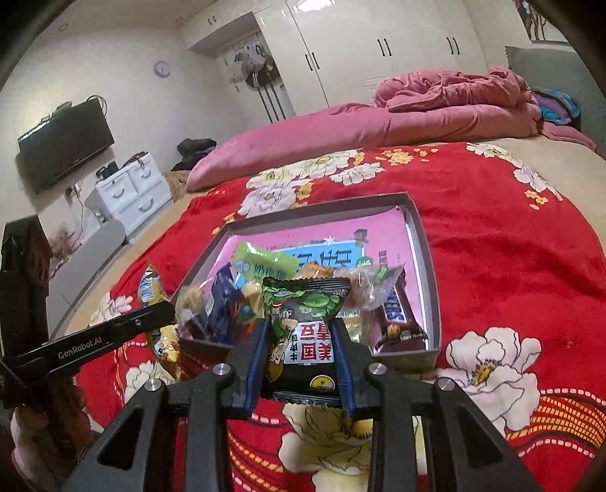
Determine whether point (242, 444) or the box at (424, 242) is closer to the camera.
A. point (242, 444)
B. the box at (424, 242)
A. point (242, 444)
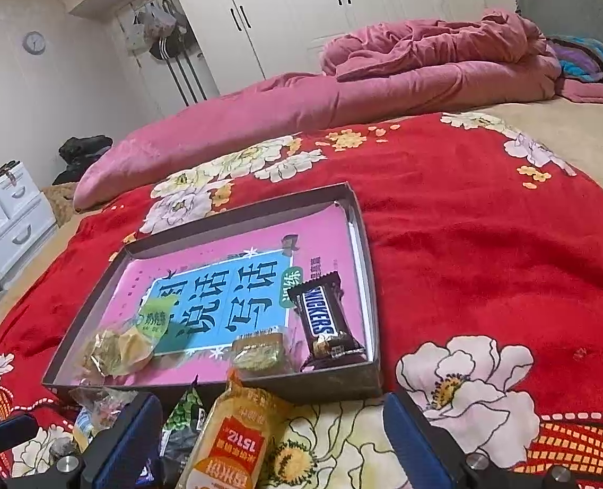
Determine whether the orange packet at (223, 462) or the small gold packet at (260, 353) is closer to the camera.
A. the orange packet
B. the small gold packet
A. the orange packet
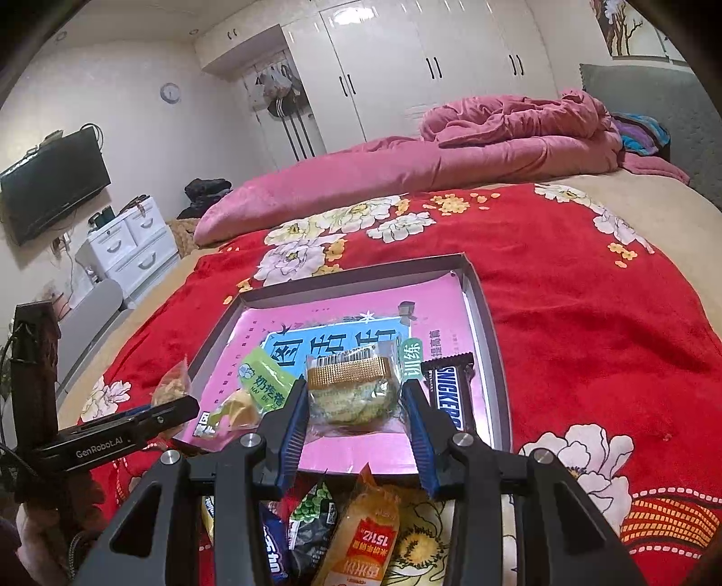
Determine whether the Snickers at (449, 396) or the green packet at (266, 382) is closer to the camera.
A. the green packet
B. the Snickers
B. the Snickers
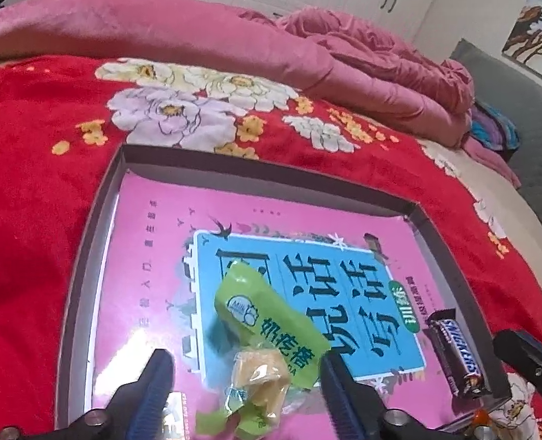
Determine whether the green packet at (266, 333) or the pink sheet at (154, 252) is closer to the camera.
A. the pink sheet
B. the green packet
B. the green packet
